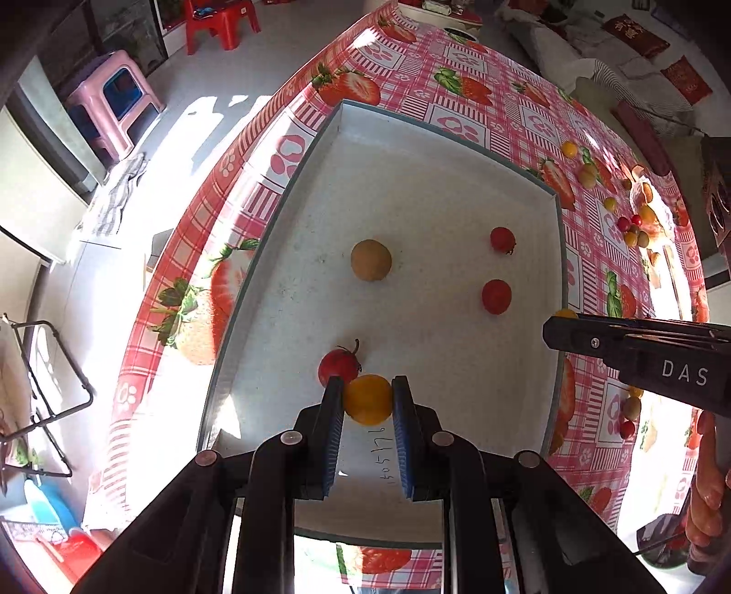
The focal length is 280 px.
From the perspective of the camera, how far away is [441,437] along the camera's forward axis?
0.079m

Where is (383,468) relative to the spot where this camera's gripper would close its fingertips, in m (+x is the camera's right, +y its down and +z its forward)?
(0.010, 0.063, 0.025)

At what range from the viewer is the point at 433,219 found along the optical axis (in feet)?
0.659

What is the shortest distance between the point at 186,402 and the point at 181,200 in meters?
0.911

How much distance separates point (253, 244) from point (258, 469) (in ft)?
0.481

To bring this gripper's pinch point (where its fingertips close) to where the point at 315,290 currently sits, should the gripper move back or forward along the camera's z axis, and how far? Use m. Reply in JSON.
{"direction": "forward", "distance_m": 0.043}

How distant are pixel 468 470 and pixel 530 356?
0.530 ft

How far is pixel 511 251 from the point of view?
0.649 feet

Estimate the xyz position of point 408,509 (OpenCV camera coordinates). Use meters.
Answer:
(0.026, 0.130, 0.151)

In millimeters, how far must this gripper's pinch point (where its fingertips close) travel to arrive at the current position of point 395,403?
28

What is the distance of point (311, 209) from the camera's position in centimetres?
18.7

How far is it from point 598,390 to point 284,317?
290 mm

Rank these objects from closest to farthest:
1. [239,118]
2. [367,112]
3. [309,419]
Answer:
[309,419], [367,112], [239,118]

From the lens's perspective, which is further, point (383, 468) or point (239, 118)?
point (239, 118)

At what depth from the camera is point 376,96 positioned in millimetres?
234

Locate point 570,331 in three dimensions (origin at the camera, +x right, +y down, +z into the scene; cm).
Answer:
(11.2, 1.1, 12.7)

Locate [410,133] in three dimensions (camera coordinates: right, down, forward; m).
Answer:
(0.035, -0.146, 0.196)

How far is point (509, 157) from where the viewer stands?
245 mm

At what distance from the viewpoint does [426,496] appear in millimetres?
67

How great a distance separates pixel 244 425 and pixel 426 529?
0.134m

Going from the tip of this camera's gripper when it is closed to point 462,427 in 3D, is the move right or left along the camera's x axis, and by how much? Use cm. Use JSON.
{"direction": "right", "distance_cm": 6.3}

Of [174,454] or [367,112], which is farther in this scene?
[367,112]

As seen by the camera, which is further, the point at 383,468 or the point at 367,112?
the point at 367,112

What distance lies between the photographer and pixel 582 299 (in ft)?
0.718

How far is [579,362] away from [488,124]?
0.276 m

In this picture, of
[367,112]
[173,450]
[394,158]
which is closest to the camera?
[173,450]

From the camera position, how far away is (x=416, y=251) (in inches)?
7.55
